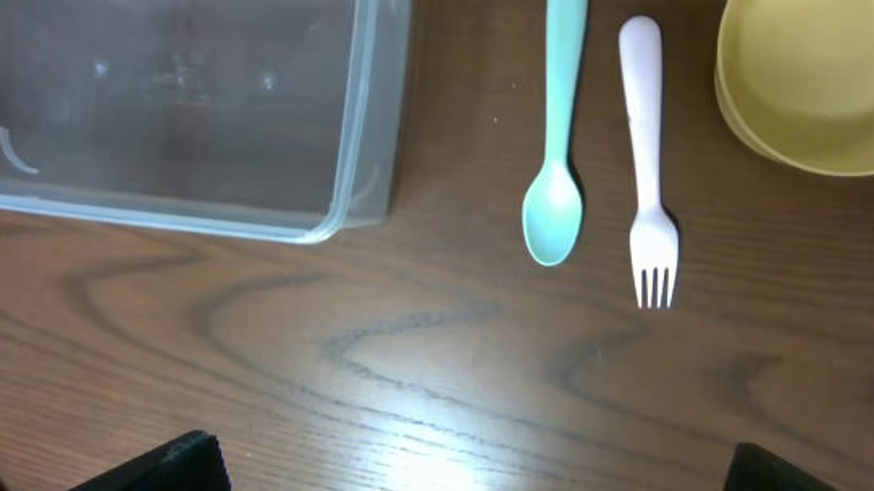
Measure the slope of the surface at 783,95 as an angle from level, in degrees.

3

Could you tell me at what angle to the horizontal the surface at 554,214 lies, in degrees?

1

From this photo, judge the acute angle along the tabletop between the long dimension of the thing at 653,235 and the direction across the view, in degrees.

85

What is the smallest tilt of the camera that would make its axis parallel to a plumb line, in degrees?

12

